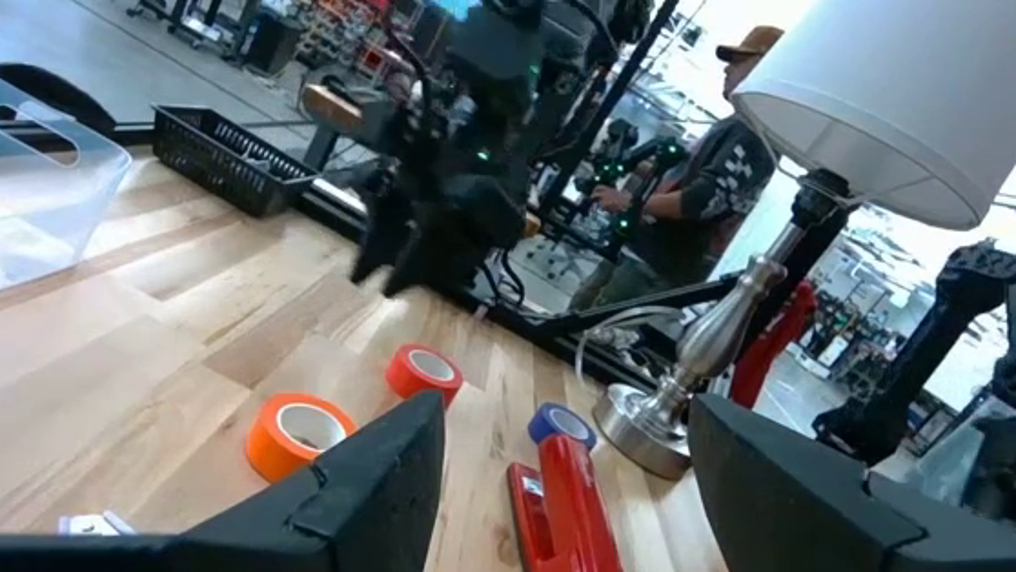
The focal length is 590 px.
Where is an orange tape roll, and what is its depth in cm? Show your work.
Location: (303, 423)
Opposite edges: (247, 459), (330, 402)
Apparent size = √((330 − 247)² + (459 − 402)²) = 101 px
Physical size ≈ 5.9 cm
Depth = focal length × physical size ÷ apparent size = 590 × 5.9 ÷ 101 = 34.5 cm
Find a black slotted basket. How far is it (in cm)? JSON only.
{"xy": [203, 144], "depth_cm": 60.6}
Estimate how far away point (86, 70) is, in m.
3.011
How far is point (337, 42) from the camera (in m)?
4.387
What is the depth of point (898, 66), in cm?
44.8
